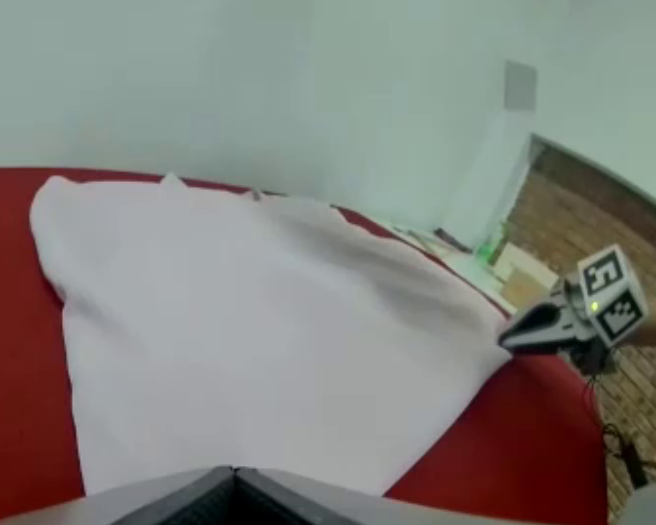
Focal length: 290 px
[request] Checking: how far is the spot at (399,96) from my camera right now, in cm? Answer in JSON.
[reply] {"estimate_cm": 88.7}
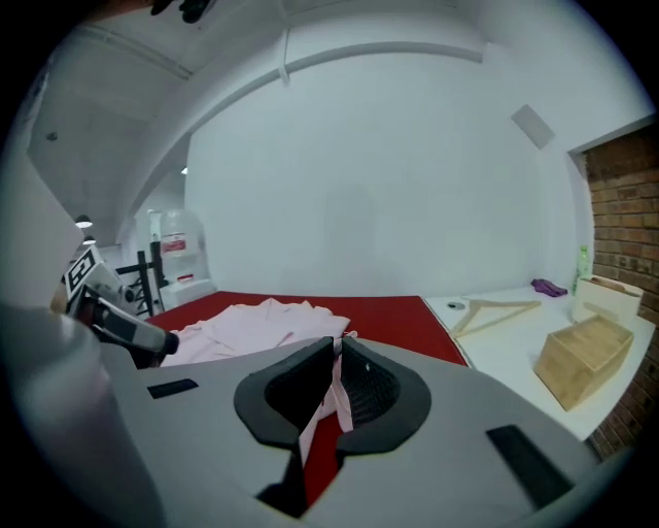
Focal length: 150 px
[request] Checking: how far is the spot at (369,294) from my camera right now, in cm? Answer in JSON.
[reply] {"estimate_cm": 64.8}
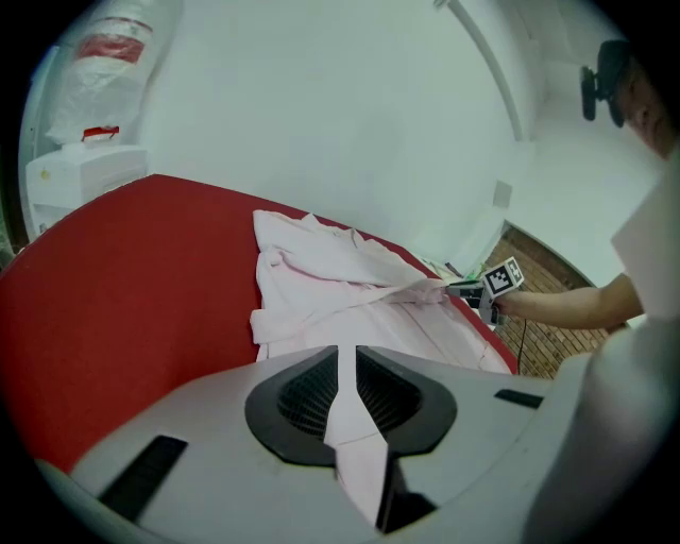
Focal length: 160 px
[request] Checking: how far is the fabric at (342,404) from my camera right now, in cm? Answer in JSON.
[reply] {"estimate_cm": 11.2}
